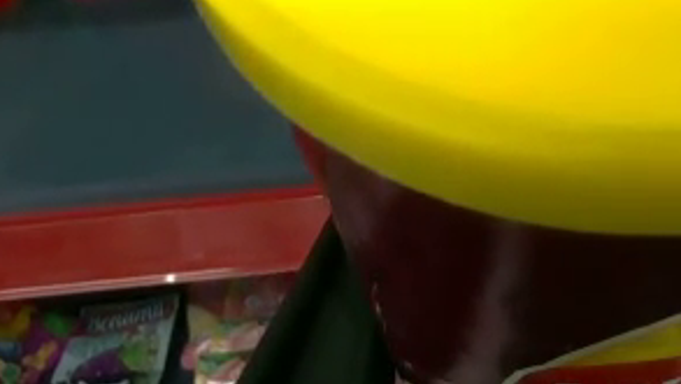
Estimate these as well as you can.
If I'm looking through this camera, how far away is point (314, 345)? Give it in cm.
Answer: Somewhere near 8.4 centimetres.
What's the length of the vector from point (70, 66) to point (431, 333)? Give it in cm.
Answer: Roughly 40.9 centimetres.
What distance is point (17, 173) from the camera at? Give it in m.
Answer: 0.380 metres from the camera.
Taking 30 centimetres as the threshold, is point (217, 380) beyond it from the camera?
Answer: yep
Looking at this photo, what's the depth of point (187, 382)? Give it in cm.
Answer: 76.0 centimetres.
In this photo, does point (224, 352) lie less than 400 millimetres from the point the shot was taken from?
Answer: nope
